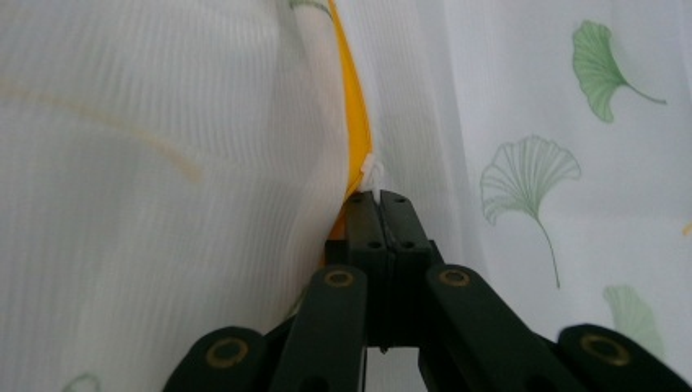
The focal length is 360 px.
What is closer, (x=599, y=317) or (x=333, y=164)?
(x=333, y=164)

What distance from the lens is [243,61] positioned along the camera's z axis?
0.319 feet

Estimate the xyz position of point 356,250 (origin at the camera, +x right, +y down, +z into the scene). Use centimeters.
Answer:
(0.2, 1.2, 7.5)

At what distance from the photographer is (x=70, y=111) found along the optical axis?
0.305 feet

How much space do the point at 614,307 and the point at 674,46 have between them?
157 mm

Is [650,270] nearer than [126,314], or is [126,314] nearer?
[126,314]

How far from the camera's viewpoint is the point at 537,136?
6.08 inches

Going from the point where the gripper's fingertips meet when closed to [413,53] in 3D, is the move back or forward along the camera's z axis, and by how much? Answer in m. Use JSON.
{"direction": "forward", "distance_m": 0.027}

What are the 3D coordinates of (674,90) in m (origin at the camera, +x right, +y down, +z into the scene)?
(0.181, -0.058, 0.194)

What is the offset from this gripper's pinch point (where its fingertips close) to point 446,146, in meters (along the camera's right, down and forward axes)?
(0.031, -0.026, 0.026)

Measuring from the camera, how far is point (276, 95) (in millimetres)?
100

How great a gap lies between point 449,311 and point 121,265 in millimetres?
77

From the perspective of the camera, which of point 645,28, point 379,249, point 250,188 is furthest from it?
point 645,28

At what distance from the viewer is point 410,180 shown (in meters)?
0.126

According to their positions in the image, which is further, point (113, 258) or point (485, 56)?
point (485, 56)

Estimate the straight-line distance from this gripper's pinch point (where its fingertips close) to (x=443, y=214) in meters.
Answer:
0.036

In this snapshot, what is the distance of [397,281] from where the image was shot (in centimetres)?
7.6

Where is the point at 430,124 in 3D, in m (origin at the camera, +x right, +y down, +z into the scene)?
(0.033, -0.027, 0.138)

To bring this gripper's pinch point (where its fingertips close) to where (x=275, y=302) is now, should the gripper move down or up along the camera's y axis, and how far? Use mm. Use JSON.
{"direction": "down", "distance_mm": 23}

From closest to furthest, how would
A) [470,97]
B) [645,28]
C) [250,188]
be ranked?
[250,188], [470,97], [645,28]

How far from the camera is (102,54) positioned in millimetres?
100

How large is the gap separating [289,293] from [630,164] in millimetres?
178

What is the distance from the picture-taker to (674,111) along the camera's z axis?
19.1cm

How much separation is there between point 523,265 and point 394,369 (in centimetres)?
7.3

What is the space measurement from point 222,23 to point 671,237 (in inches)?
8.74

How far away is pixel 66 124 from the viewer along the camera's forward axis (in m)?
0.085

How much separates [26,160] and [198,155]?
0.114 ft
